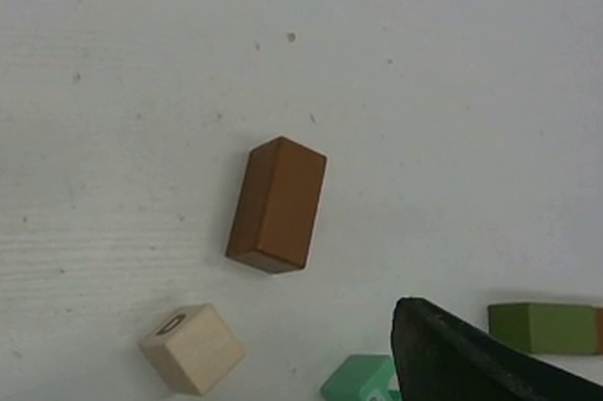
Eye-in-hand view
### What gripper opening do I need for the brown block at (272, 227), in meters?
Roughly 0.038 m

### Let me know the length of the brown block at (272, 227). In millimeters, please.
Roughly 64 mm

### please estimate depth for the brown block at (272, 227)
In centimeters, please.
Roughly 33.2 cm

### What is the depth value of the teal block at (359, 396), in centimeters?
Roughly 34.3 cm

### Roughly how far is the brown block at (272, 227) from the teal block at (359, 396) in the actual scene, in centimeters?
Roughly 9.5 cm

